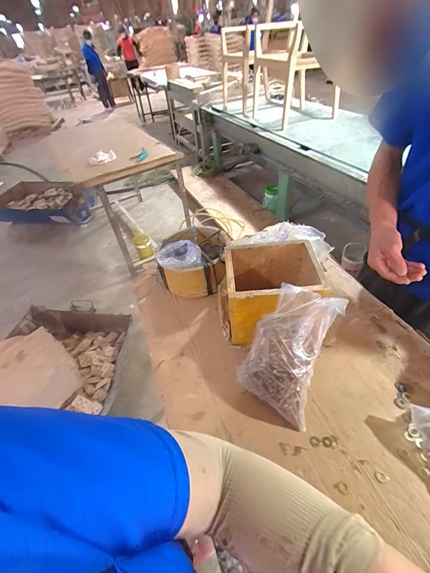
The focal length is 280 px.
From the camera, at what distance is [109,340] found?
64.66 inches

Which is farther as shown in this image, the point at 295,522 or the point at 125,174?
the point at 125,174

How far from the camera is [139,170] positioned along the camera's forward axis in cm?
175.8

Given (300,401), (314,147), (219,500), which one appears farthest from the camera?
(314,147)

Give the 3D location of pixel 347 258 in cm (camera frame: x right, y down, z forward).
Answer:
(94.5, -19.9, 198.2)

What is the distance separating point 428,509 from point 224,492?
430mm

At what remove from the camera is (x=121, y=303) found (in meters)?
2.033

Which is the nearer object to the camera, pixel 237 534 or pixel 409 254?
pixel 237 534

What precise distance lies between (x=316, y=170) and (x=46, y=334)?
2114 millimetres

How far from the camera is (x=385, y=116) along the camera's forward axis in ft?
2.319

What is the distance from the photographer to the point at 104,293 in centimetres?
211.2

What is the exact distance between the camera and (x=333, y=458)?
0.499m

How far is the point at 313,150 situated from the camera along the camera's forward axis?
6.759ft

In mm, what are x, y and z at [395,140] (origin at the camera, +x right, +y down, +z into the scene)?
(444, -359, 680)

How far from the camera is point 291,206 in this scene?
98.43 inches

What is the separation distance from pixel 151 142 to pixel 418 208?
192.0 cm

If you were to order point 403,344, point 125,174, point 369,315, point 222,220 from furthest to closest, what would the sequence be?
point 222,220, point 125,174, point 369,315, point 403,344

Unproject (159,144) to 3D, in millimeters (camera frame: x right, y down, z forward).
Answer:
(-409, -1046, 2046)

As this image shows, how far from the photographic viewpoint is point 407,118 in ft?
2.120

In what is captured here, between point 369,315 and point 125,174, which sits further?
point 125,174

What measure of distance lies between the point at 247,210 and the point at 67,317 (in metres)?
1.820

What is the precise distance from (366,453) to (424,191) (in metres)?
0.557

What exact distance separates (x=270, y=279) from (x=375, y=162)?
1.360 feet
